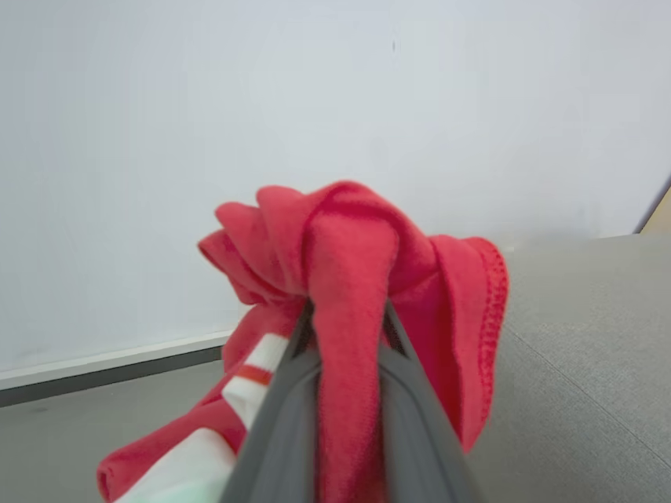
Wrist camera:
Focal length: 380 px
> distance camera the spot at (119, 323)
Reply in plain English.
The distance between the lens and the spot at (119, 323) is 61.5 centimeters.
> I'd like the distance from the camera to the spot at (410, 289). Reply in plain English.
The depth at the spot at (410, 289) is 10.2 centimeters.
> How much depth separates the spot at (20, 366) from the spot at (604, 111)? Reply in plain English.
Relative to the camera, the spot at (604, 111) is deeper than the spot at (20, 366) by 41.0 centimeters.
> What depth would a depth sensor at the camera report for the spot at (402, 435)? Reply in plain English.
The picture puts the spot at (402, 435) at a depth of 6.5 centimeters.
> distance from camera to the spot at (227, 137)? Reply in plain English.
The distance from the camera to the spot at (227, 137) is 55.3 centimeters.
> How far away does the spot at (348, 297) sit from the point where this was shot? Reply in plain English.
The range from the camera to the spot at (348, 297) is 8.2 centimeters.
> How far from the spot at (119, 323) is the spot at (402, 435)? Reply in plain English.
Taking depth into account, the spot at (402, 435) and the spot at (119, 323) are 66.4 centimeters apart.
